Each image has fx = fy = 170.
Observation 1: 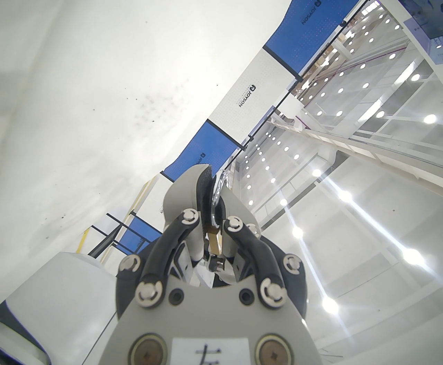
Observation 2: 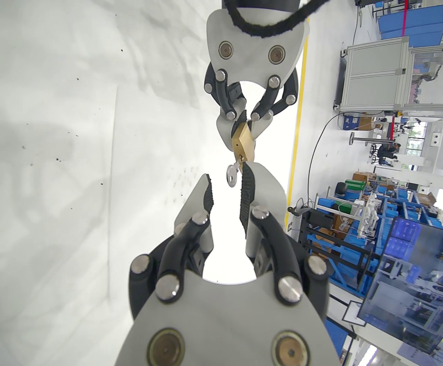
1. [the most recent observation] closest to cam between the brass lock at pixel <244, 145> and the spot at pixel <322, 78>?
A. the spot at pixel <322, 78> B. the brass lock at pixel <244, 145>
B. the brass lock at pixel <244, 145>
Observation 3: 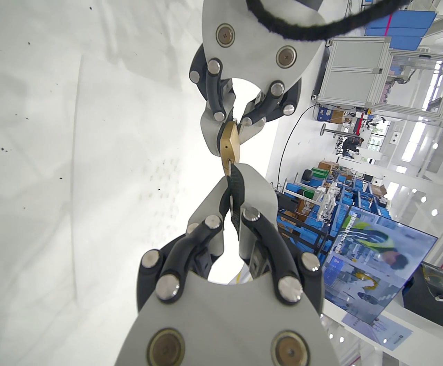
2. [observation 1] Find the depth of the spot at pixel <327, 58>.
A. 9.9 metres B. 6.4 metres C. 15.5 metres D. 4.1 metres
A. 9.9 metres
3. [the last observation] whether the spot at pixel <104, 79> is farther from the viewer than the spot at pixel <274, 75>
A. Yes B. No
A. Yes
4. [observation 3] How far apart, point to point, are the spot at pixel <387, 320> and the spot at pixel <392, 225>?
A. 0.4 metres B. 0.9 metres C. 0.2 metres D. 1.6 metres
D. 1.6 metres
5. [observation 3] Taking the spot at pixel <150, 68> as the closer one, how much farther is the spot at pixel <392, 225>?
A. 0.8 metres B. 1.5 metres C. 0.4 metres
B. 1.5 metres
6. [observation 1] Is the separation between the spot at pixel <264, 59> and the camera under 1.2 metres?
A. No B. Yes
A. No
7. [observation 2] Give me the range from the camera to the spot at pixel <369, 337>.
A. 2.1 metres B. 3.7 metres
A. 2.1 metres
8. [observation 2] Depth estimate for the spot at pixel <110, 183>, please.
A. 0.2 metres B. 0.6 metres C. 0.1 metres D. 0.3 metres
A. 0.2 metres
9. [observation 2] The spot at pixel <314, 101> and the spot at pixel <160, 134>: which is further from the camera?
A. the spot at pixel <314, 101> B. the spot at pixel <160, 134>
A. the spot at pixel <314, 101>
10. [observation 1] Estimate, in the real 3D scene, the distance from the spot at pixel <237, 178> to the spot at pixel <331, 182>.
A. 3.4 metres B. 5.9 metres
B. 5.9 metres
